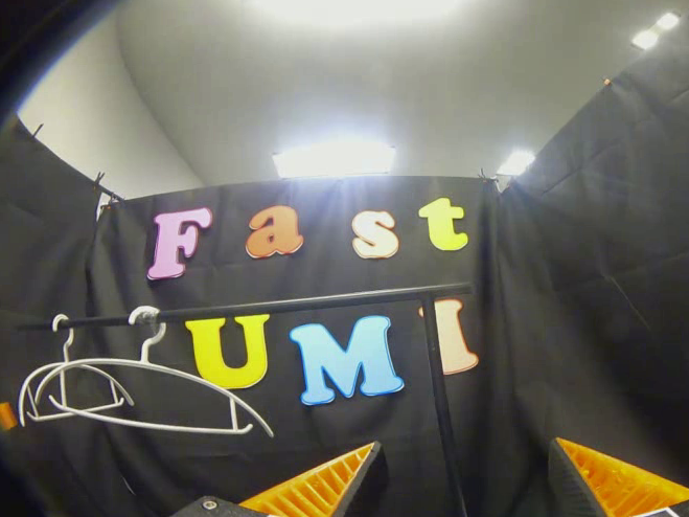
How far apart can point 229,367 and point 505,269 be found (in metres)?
1.162

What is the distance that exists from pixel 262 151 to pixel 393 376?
2.934m

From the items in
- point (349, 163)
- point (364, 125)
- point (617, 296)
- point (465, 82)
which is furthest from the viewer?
point (349, 163)

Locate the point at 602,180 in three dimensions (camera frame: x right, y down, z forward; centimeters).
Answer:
(67.3, -27.2, 69.9)

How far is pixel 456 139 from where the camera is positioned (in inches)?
122.24

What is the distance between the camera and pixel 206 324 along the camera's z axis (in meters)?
1.210

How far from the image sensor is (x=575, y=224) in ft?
2.764

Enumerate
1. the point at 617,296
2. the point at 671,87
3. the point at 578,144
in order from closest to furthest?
the point at 671,87 < the point at 617,296 < the point at 578,144

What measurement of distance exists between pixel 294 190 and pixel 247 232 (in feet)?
0.985

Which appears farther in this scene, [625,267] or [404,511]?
[404,511]

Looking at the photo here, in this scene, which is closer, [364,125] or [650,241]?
[650,241]

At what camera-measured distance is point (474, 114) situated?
8.776 feet

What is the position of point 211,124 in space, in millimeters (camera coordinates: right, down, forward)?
(-1309, -1345, 2661)

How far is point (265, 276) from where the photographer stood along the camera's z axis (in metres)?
1.326

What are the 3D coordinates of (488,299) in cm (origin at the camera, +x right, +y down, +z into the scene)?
(57.2, 18.6, 124.3)

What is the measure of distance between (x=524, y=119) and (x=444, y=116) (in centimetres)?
77.5

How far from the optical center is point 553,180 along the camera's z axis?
0.988 metres

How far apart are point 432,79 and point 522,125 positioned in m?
1.158

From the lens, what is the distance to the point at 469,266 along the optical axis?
1.333 m

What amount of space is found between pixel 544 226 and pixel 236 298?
3.943 ft

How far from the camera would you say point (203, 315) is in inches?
18.95

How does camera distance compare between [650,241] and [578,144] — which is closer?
[650,241]

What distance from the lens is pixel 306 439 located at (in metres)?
1.000
